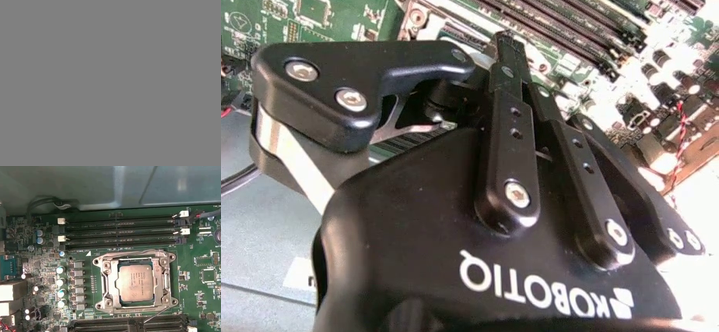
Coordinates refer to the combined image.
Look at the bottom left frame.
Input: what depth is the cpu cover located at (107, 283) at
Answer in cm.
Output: Depth: 19.9 cm.
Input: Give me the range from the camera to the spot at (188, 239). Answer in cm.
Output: Estimated at 20.2 cm.
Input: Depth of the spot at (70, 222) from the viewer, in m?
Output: Close to 0.205 m.
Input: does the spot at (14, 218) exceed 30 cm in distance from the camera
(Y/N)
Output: N
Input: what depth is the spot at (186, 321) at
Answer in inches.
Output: Depth: 7.3 in.
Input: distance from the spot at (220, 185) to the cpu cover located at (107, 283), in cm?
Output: Around 15.4 cm.
